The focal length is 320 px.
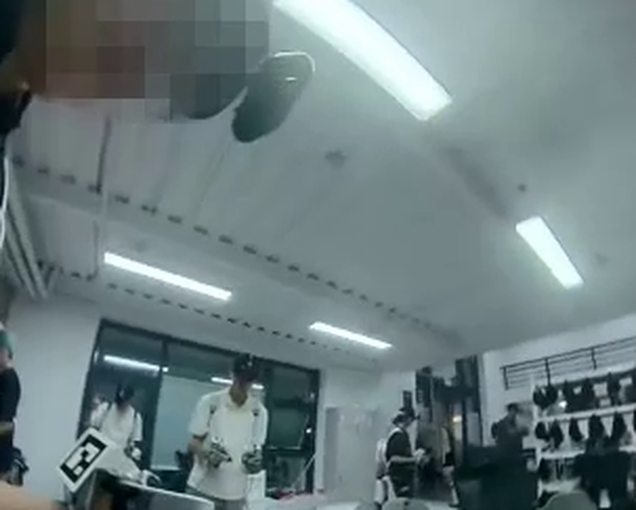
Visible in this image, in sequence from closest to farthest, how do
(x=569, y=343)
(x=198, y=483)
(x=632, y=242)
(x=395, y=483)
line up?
(x=198, y=483) < (x=632, y=242) < (x=395, y=483) < (x=569, y=343)

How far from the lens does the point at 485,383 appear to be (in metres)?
4.846

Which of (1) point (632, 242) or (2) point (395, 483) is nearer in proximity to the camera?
(1) point (632, 242)

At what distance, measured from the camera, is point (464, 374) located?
4.921 metres

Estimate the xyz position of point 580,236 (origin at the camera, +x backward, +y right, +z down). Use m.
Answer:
(-2.280, 2.275, -0.317)

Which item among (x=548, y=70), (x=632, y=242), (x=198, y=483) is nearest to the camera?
(x=548, y=70)

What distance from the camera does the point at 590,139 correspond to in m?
1.637

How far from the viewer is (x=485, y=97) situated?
66.23 inches

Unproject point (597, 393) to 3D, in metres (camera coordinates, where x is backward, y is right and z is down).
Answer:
(-2.253, 2.888, 1.293)

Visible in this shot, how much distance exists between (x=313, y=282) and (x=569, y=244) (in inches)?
103.82

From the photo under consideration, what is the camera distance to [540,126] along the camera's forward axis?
1710mm

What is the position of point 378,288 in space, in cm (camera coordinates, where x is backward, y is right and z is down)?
(-354.6, 67.5, 36.3)

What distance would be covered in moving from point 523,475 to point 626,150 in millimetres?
2386

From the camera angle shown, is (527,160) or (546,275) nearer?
(527,160)

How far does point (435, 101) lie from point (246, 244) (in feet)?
7.193

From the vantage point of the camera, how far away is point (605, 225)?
6.914 feet

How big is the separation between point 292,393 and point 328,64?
14.877 ft

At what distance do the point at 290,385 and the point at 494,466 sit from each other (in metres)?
3.757

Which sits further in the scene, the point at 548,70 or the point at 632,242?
the point at 632,242

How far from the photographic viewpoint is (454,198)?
2340 mm

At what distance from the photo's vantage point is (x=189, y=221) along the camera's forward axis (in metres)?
2.920

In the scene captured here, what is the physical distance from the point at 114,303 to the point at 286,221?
294.2 centimetres

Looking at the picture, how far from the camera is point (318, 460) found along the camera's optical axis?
14.124 ft
